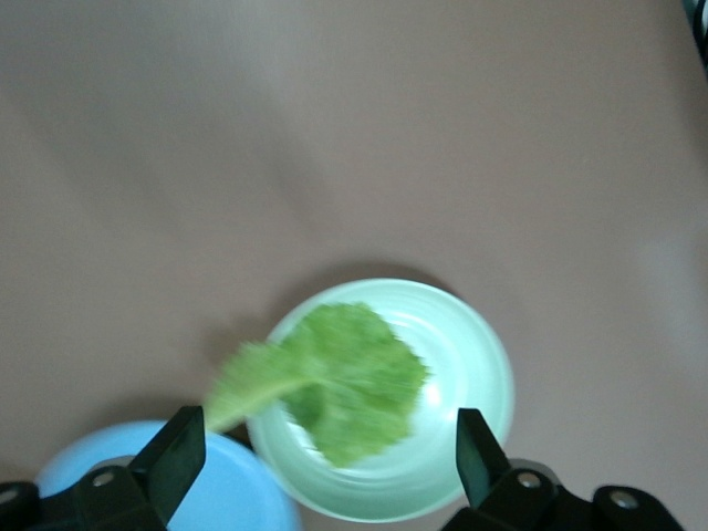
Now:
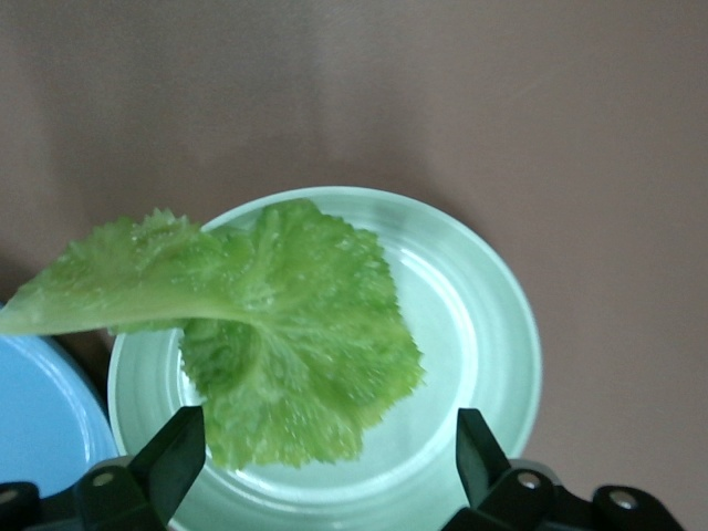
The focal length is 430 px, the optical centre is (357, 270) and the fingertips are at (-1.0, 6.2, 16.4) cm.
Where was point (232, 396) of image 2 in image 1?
[324, 425]
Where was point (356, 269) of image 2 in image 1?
[361, 325]
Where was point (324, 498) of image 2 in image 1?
[405, 467]
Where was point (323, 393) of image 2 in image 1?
[373, 403]
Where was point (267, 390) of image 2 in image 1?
[340, 414]
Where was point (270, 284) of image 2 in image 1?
[317, 356]
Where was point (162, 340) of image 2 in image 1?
[276, 411]
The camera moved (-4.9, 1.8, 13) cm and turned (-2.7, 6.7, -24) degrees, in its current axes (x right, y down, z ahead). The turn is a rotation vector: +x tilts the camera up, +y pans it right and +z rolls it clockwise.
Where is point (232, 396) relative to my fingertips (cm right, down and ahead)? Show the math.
Match in image 1: (324, 425)
Lens distortion: small
Without the rotation = (324, 425) rotated by (2.7, -6.7, 24) degrees = (218, 369)
Disparity in y = 369 − 396 = -27 px
Pixels from centre = 369 − 270 = 99 px
Depth = (focal length × move down − pixels from centre × move ahead) ÷ disparity = (430 × 1.8 − 99 × 13) ÷ (-27) = (774 − 1287) ÷ (-27) = -513 ÷ (-27) = 19.0 cm
Right of the camera = (x − centre x) × depth ÷ focal length = (232 − 357) × 19.0 ÷ 430 = -5.5 cm
Down from the camera = (y − centre y) × depth ÷ focal length = (396 − 270) × 19.0 ÷ 430 = 5.6 cm
Offset = (right, down, depth) − fingertips = (-5.5, 5.6, 19.0) − (-1.0, 6.2, 16.4) = (-4.5, -0.6, 2.6) cm
If I closed now, would that point be between the fingertips? no
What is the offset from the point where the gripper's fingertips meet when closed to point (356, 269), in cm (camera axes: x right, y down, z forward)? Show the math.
Match in image 1: (361, 325)
Lens distortion: small
Without the rotation = (361, 325) rotated by (2.7, -6.7, 24) degrees = (293, 292)
Disparity in x = 293 − 356 = -63 px
Pixels from centre = 293 − 357 = -64 px
Depth = (focal length × move right − pixels from centre × move ahead) ÷ disparity = (430 × (-4.9) − (-64) × 13) ÷ (-63) = (-2107 − (-832)) ÷ (-63) = -1275 ÷ (-63) = 20.2 cm
Right of the camera = (x − centre x) × depth ÷ focal length = (356 − 357) × 20.2 ÷ 430 = 0.0 cm
Down from the camera = (y − centre y) × depth ÷ focal length = (269 − 270) × 20.2 ÷ 430 = 0.0 cm
Offset = (right, down, depth) − fingertips = (0.0, 0.0, 20.2) − (-1.0, 6.2, 16.4) = (1.0, -6.2, 3.8) cm
If I closed now, would that point be between the fingertips? no
